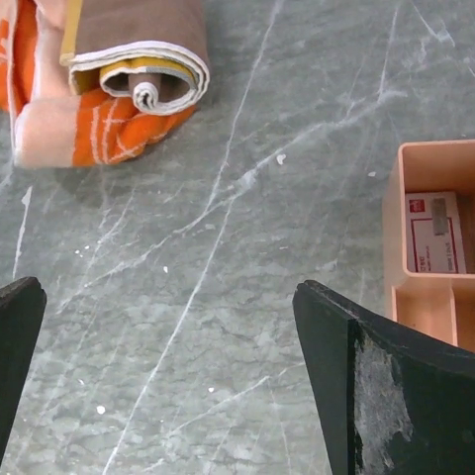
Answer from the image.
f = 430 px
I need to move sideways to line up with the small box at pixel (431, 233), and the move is 18.7 centimetres to the right.
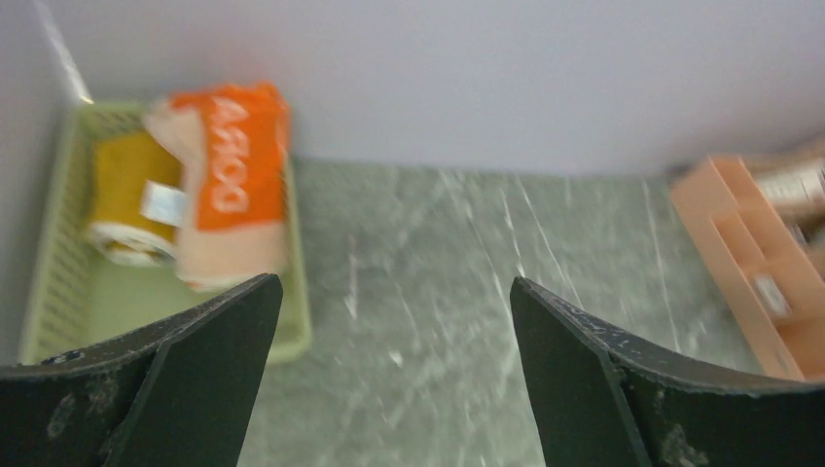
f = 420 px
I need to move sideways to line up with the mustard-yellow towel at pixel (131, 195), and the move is 26.7 centimetres to the left.
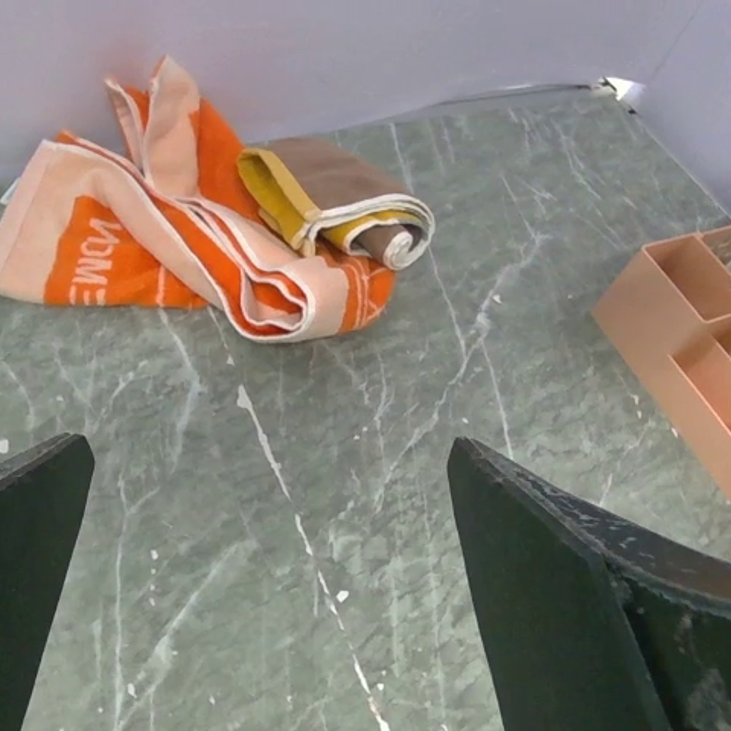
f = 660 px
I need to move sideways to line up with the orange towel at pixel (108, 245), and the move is 15.2 centimetres to the left.
